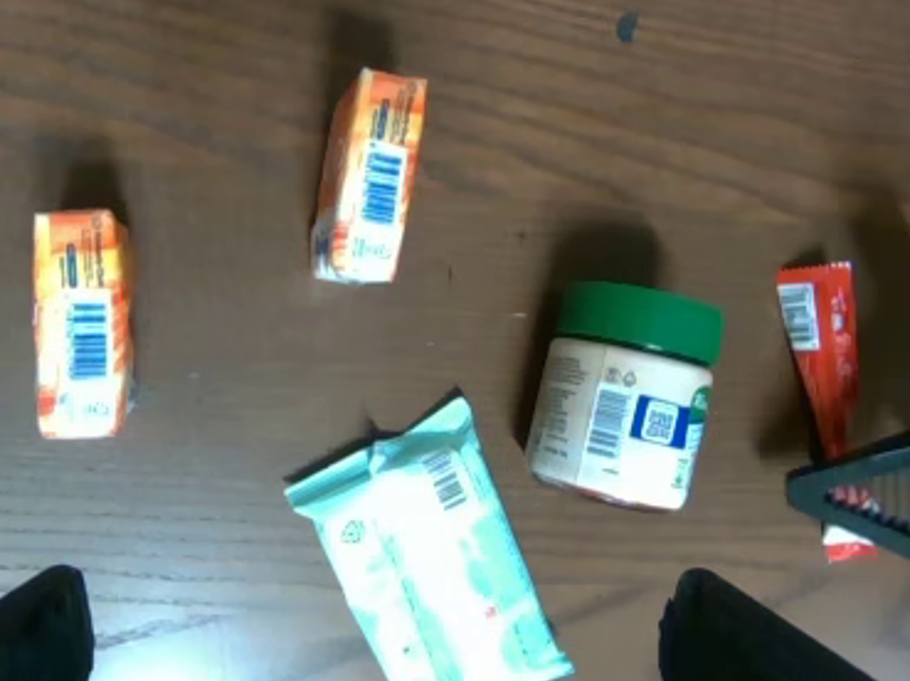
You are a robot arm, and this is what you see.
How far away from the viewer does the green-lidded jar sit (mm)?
308

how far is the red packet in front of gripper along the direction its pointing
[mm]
291

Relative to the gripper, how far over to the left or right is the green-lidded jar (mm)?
right: 103

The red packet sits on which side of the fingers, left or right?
right

